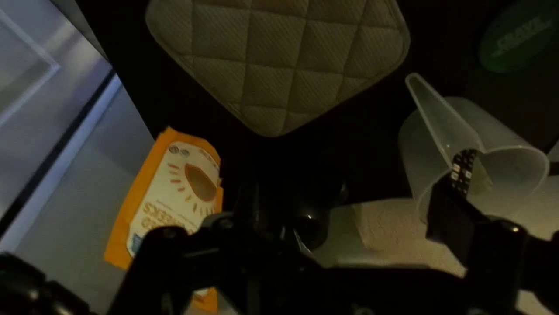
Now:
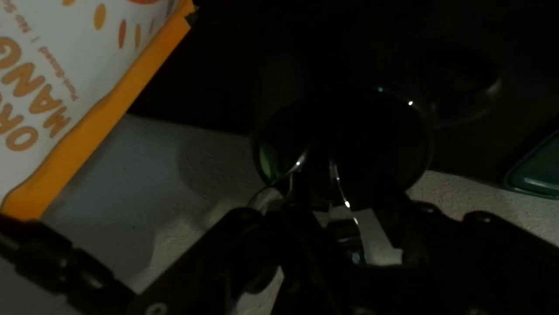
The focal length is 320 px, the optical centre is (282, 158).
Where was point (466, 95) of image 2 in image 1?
[334, 195]
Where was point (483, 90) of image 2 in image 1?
[339, 192]
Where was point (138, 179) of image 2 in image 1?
hidden
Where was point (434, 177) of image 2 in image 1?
[375, 205]
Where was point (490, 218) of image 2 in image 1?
on the gripper
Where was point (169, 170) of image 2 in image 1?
hidden
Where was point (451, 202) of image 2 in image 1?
[385, 218]
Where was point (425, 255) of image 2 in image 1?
on the gripper
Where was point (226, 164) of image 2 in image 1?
hidden
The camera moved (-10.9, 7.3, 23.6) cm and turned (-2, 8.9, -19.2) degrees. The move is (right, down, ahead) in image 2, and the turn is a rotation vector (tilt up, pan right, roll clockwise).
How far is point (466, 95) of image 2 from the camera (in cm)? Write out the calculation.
In image 1: (334, 195)
Lens distortion: small
Without the rotation = (334, 195) rotated by (2, -8.9, 19.2) degrees = (272, 190)
Disparity in x = 272 - 466 = -194 px
Pixels from centre = 272 - 282 = -10 px
Depth = (focal length * move right - pixels from centre * move ahead) / disparity = (320 * (-10.9) - (-10) * 23.6) / (-194) = (-3488 - (-236)) / (-194) = -3252 / (-194) = 16.8 cm
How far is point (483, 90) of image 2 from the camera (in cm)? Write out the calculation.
In image 1: (339, 192)
Lens distortion: small
Without the rotation = (339, 192) rotated by (2, -8.9, 19.2) degrees = (277, 189)
Disparity in x = 277 - 483 = -206 px
Pixels from centre = 277 - 282 = -5 px
Depth = (focal length * move right - pixels from centre * move ahead) / disparity = (320 * (-10.9) - (-5) * 23.6) / (-206) = (-3488 - (-118)) / (-206) = -3370 / (-206) = 16.4 cm
